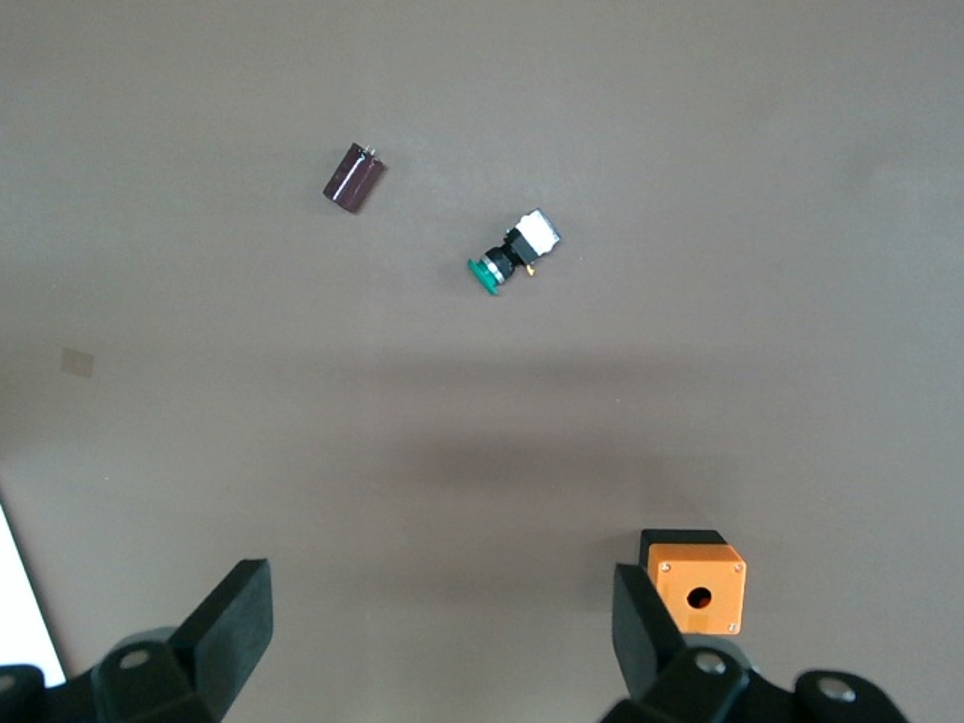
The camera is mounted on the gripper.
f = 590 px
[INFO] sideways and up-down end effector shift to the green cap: Right 0.6 centimeters, up 10.3 centimeters
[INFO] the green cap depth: 50.6 centimeters
